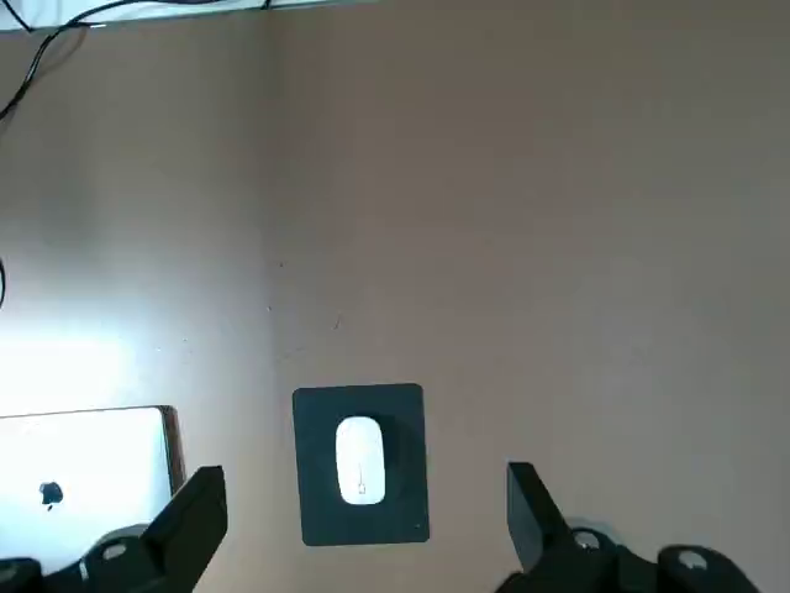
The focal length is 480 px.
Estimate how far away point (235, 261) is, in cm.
58.6
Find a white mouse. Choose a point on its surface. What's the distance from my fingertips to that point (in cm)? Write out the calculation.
Where the fingertips would meet: pixel (370, 466), depth ≈ 15.6 cm
White mouse: pixel (358, 444), depth ≈ 57.8 cm
Ahead = object depth − fingertip depth = 57.8 − 15.6 = 42.2 cm
Right of the fingertips ≈ -3.7 cm
Down from the fingertips ≈ 12.1 cm
Total distance = √(ahead² + right² + down²) = √(42.2² + (-3.7)² + 12.1²) = 44.1 cm
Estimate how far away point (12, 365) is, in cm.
60.4
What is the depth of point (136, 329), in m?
0.60
